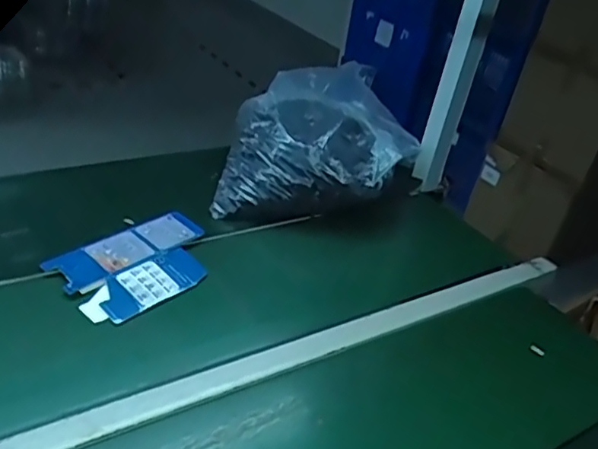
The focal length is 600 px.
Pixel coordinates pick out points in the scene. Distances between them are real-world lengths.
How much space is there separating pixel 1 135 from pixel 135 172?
1552 mm

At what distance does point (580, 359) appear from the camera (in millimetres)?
879

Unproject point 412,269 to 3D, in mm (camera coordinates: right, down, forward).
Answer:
(216, 86, 1145)

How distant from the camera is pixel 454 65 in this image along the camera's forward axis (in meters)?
1.04

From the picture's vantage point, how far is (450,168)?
224.3 centimetres

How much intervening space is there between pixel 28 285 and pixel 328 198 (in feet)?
1.57

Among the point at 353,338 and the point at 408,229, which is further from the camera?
the point at 408,229

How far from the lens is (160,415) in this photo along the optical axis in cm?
67.5

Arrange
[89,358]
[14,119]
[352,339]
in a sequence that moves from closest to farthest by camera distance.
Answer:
[89,358]
[352,339]
[14,119]

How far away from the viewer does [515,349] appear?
0.89 m

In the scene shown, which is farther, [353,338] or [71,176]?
[71,176]

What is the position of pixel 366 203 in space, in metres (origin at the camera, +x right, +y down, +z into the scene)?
(0.121, -0.038, 1.086)

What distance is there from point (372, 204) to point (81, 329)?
55.3 centimetres

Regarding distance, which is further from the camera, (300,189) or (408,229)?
(408,229)

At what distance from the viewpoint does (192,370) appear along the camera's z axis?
76.4 cm

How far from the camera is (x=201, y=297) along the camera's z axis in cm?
84.5

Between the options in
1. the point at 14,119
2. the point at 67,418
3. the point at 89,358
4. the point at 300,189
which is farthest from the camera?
the point at 14,119

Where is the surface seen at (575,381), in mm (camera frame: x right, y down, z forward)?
(397, 226, 865)

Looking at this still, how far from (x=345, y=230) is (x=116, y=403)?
20.57 inches

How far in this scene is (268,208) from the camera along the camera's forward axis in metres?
0.99

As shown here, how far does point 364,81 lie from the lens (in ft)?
3.84

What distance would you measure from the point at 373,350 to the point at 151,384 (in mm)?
304

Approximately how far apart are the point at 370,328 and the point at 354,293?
7.51 inches
